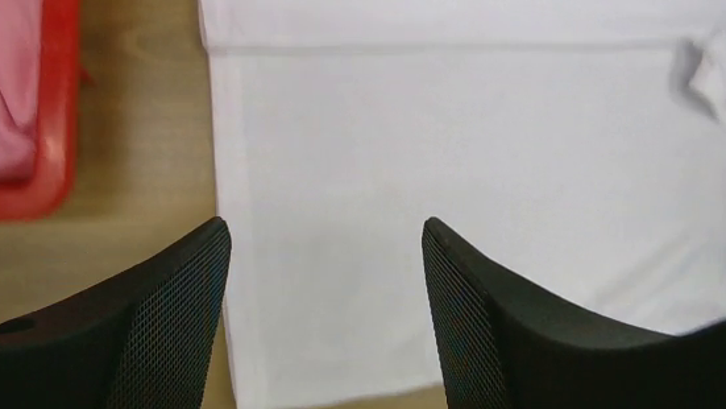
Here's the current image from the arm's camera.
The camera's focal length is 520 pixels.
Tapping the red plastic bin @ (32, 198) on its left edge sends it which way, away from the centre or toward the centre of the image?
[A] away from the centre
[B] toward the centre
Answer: [B] toward the centre
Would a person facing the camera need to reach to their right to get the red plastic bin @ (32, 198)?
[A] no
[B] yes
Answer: [B] yes
